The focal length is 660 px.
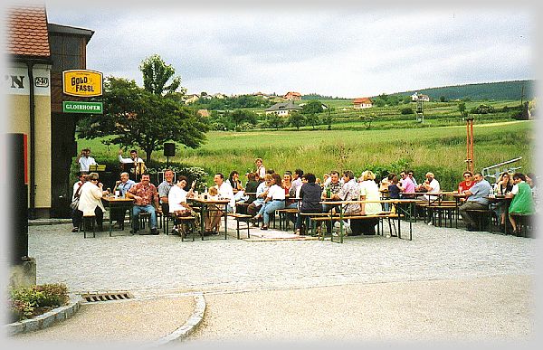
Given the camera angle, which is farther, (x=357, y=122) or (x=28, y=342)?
(x=357, y=122)

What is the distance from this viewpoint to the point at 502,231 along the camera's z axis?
15.3m

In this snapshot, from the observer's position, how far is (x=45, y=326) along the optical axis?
253 inches

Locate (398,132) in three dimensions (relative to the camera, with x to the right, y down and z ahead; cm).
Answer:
(692, -231, 3588)

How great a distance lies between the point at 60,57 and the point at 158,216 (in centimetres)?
656

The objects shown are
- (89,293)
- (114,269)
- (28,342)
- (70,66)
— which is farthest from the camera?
(70,66)

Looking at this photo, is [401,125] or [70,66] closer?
[70,66]

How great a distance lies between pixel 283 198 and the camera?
51.3ft

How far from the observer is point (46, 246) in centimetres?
1290

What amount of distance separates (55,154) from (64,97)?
186 centimetres

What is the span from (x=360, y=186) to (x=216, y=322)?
26.8ft

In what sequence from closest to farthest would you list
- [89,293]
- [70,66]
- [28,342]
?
[28,342]
[89,293]
[70,66]

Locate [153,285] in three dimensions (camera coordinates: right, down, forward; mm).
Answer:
(-1575, 1472, 8789)

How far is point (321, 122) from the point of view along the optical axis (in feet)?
131

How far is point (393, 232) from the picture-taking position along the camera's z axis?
15305mm

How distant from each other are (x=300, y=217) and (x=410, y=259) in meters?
4.05

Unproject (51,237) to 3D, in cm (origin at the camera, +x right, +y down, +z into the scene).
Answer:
(-484, 137, 1448)

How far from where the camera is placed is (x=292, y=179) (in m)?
18.5

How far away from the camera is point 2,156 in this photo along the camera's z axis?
710cm

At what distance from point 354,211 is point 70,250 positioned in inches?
230

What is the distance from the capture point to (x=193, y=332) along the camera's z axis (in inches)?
247

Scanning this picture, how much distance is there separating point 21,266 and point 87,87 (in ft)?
38.4

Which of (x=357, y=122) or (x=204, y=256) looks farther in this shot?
(x=357, y=122)
